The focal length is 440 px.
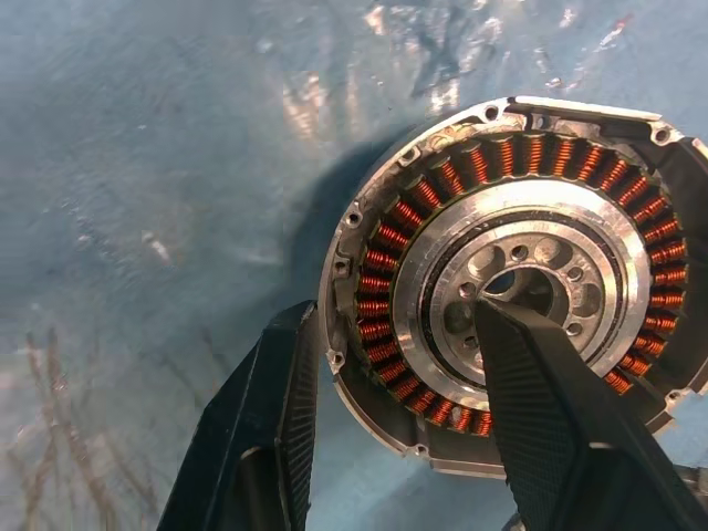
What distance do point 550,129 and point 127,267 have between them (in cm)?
10.6

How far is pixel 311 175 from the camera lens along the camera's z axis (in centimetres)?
11.5

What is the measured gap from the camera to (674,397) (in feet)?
0.337

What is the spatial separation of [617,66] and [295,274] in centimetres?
11.1

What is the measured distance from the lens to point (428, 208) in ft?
0.302

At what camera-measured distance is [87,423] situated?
0.392ft

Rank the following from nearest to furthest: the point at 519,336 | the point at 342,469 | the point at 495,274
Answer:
the point at 519,336 → the point at 495,274 → the point at 342,469

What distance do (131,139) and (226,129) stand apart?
0.074 feet

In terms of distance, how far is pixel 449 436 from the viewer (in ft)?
0.351

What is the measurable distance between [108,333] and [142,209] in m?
0.034

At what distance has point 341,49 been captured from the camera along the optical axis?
0.359 ft

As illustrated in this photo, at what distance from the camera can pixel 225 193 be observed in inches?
4.39

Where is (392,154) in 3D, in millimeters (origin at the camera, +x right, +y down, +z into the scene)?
(10, -24, 93)

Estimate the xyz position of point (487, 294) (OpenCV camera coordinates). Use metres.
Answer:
(0.034, 0.007, 0.105)

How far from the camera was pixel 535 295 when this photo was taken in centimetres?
10.6

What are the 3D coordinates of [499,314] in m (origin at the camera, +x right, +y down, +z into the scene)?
(0.030, 0.009, 0.086)

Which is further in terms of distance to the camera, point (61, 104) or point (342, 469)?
point (342, 469)

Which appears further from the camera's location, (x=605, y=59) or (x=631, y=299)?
(x=605, y=59)

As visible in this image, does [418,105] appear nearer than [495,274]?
No

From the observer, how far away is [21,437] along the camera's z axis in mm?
117

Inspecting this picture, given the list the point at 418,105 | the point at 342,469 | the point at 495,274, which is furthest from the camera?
the point at 342,469

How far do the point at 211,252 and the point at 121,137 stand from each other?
3.5cm

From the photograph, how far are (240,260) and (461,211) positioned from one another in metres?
0.059
